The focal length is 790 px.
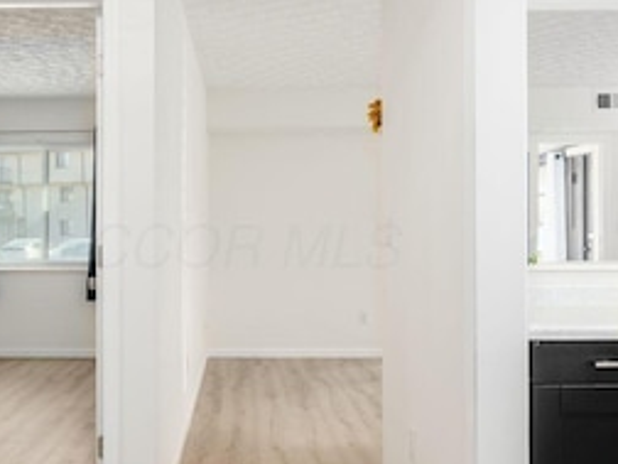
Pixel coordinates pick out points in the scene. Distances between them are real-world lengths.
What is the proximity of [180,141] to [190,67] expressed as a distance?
43.1 inches

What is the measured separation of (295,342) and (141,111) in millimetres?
4618

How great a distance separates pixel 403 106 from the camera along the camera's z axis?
10.4 ft

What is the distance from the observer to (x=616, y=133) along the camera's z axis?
11.3 feet

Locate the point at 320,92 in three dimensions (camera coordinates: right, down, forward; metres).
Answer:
(0.08, -1.20, 6.84)

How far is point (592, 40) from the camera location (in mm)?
3495

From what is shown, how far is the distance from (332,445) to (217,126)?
11.0 feet

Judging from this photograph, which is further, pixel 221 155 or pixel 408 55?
pixel 221 155

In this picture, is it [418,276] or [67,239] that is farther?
[67,239]

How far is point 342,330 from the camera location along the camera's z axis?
7.19 m

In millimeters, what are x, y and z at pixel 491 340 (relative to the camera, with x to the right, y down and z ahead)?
(483, 291, 2155)

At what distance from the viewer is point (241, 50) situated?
208 inches

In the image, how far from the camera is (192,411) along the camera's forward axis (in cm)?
492

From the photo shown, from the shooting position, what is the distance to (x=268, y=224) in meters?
7.15

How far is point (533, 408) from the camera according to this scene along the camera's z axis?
2235 millimetres

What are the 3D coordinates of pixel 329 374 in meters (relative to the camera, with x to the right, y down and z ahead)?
(0.15, 1.16, 6.40)

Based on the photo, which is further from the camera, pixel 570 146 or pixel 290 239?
pixel 290 239

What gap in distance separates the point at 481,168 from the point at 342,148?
5.03 metres

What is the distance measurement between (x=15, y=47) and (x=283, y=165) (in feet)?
8.75

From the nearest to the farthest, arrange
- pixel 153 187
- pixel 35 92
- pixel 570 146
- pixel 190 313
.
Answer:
pixel 153 187 → pixel 570 146 → pixel 190 313 → pixel 35 92

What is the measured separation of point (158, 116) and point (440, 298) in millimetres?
1275

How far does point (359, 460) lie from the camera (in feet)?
13.2

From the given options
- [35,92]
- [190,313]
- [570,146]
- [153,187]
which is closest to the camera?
[153,187]
